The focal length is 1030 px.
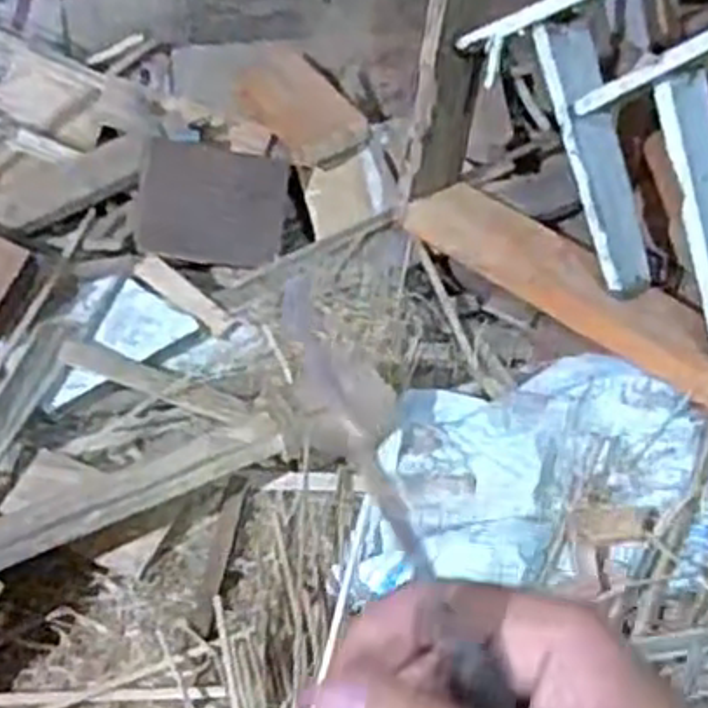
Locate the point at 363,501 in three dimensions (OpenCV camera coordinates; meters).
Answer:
(0.009, 0.143, 0.997)

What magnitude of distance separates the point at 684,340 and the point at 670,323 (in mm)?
34

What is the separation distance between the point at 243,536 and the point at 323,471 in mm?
97

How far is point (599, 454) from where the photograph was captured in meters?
0.98

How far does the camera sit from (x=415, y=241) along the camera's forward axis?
1213mm

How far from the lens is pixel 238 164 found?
1215 millimetres

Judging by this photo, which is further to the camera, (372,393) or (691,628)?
(372,393)

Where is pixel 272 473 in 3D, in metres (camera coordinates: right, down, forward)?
(-0.079, 0.119, 1.029)

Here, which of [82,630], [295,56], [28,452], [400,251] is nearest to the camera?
[82,630]

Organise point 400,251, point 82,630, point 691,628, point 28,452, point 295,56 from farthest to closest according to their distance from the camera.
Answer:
point 295,56 > point 400,251 > point 28,452 > point 82,630 > point 691,628

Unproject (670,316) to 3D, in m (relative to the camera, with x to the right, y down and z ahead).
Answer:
(0.321, -0.039, 1.035)

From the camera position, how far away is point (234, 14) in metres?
1.39

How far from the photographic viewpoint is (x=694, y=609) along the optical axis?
865 millimetres

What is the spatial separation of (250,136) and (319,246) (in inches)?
6.34

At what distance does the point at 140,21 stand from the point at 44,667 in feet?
2.66

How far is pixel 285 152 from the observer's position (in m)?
1.26

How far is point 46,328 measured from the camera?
1152 millimetres

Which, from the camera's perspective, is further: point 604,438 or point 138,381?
point 138,381

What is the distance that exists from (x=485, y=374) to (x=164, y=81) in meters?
0.56

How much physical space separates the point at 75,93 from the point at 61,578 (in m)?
0.60

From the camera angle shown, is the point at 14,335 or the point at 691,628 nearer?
the point at 691,628

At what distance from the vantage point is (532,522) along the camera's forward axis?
0.90 meters

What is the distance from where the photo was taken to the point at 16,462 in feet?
3.45
